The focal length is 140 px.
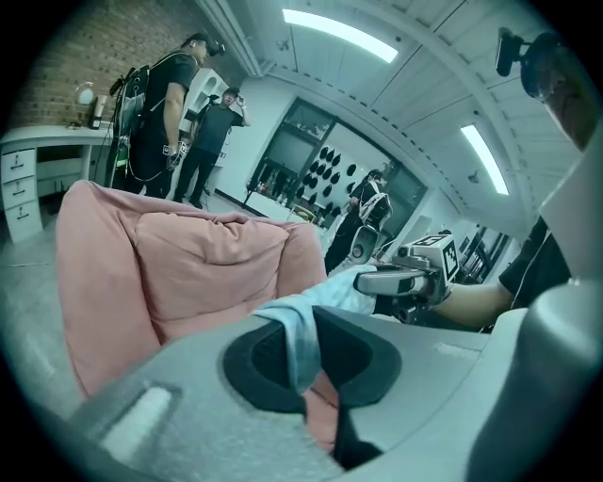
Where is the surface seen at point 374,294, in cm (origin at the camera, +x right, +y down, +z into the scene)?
(10.0, 8.6, 18.0)

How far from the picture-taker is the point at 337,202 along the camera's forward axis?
9.611 feet

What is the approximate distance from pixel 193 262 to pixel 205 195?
2.370 meters

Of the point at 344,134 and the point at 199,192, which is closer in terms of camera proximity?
the point at 199,192

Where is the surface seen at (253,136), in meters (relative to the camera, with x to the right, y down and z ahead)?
(-0.953, -1.853, 2.299)

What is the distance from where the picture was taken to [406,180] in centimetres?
265.6

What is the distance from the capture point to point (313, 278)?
454mm

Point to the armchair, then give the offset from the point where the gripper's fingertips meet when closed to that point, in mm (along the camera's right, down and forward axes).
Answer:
[188, 272], offset (-215, 16, 99)

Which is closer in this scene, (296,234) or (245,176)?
(296,234)

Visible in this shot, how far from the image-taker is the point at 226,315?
0.313 meters

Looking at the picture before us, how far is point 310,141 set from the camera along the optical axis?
2.565 meters

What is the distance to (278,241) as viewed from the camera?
402mm

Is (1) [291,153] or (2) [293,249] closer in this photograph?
(2) [293,249]

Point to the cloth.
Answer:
(297,329)

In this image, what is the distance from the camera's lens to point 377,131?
83.36 inches

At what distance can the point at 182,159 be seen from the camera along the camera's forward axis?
1.458 meters

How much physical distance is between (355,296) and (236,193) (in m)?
2.999

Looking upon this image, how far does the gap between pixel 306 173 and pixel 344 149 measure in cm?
93.6

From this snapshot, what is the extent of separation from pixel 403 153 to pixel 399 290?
3.218 meters
